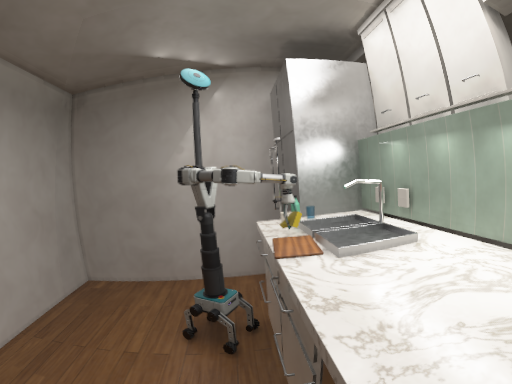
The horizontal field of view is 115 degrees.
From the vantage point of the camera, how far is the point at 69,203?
2817mm

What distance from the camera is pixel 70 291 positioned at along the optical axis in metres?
2.524

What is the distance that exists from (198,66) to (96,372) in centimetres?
330.2

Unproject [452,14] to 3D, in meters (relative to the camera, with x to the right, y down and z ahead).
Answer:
(1.167, -1.054, 0.935)

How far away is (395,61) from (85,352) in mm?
3411

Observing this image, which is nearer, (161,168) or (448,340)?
(448,340)

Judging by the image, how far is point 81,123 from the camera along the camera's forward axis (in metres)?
2.893

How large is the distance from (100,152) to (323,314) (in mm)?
3357

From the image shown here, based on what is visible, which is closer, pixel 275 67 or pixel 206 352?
pixel 206 352

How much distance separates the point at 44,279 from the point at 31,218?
2.302 ft

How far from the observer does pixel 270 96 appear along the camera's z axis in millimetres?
2986

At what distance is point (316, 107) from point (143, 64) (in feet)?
6.708

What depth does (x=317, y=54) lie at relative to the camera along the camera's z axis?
8.999 feet

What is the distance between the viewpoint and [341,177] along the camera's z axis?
6.937 ft

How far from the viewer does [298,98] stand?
204.4 centimetres

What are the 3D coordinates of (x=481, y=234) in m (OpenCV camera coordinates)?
(1.059, 0.200, 0.862)

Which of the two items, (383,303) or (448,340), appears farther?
(383,303)

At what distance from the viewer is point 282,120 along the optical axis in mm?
2457

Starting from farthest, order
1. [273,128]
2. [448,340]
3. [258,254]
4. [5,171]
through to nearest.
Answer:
1. [258,254]
2. [273,128]
3. [5,171]
4. [448,340]

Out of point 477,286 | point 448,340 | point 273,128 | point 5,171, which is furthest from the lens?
point 273,128

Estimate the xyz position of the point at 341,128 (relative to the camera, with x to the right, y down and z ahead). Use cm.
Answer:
(74.2, -55.1, 209.2)

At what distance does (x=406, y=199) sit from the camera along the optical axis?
1.443 m

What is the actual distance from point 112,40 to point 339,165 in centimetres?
242.6
